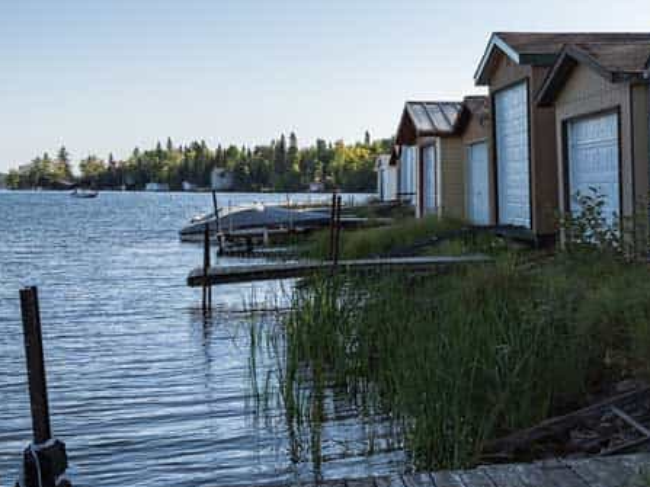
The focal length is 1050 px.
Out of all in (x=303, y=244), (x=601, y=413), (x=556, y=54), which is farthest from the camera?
(x=303, y=244)

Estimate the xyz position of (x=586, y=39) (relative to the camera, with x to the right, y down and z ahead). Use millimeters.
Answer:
(4978, -3871, 19561)

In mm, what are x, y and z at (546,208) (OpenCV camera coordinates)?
(4104, -648, 19152)

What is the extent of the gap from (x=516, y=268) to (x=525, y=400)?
5.32 meters

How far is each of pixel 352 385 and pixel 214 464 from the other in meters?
2.72

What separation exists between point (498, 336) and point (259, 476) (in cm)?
265

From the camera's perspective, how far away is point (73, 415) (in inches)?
443

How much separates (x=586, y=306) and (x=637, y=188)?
4.92 m

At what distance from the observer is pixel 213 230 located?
128 feet

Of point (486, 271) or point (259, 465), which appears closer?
point (259, 465)

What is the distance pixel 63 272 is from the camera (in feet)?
103

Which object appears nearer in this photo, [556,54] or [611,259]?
[611,259]

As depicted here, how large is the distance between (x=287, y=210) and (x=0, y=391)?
2564cm

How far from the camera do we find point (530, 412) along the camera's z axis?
8697mm

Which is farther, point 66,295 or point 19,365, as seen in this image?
point 66,295

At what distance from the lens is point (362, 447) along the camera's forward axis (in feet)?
30.5

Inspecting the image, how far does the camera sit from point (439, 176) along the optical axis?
28894 millimetres

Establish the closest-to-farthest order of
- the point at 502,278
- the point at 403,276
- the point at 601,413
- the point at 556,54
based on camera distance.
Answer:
1. the point at 601,413
2. the point at 502,278
3. the point at 403,276
4. the point at 556,54

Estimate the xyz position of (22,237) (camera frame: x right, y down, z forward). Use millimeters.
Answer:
(-15074, -297, 53920)

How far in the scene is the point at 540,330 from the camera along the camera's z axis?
9.84 metres

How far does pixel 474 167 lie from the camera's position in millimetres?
25841

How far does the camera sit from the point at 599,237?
14.0 m

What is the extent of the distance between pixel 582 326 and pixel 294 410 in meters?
2.80
